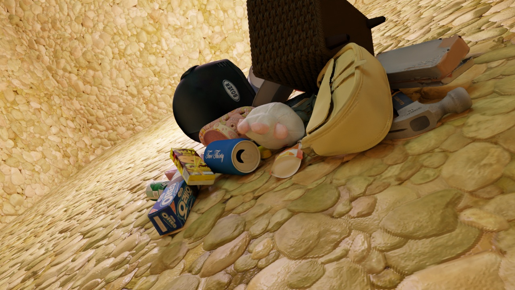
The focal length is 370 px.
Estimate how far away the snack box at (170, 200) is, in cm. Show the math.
Edge pixels: (192, 185), (159, 235)
Physical size ~ 13.2 cm
Size in pixels = sqrt((192 - 159)**2 + (235 - 185)**2) = 60 px
Depth = focal length * physical size / size in pixels = 370 * 13.2 / 60 = 81.4 cm
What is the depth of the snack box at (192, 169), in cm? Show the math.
Edge pixels: (176, 148), (205, 184)
Physical size ~ 10.7 cm
Size in pixels = sqrt((205 - 176)**2 + (184 - 148)**2) = 46 px
Depth = focal length * physical size / size in pixels = 370 * 10.7 / 46 = 86.1 cm
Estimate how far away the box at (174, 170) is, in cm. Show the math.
Edge pixels: (166, 177), (202, 153)
Physical size ~ 11.9 cm
Size in pixels = sqrt((202 - 166)**2 + (177 - 153)**2) = 43 px
Depth = focal length * physical size / size in pixels = 370 * 11.9 / 43 = 102.4 cm
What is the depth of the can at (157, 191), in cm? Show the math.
Edge pixels: (162, 180), (149, 199)
Physical size ~ 5.9 cm
Size in pixels = sqrt((162 - 149)**2 + (199 - 180)**2) = 23 px
Depth = focal length * physical size / size in pixels = 370 * 5.9 / 23 = 94.9 cm
